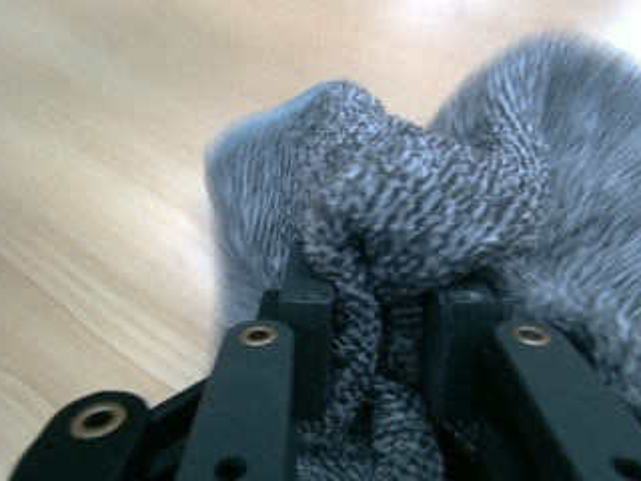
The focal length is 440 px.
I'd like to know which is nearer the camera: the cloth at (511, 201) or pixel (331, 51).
The cloth at (511, 201).
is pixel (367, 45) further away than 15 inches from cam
No.
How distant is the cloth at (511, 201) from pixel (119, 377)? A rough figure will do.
About 4 inches.
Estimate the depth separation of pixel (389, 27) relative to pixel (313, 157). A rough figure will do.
About 4 inches.
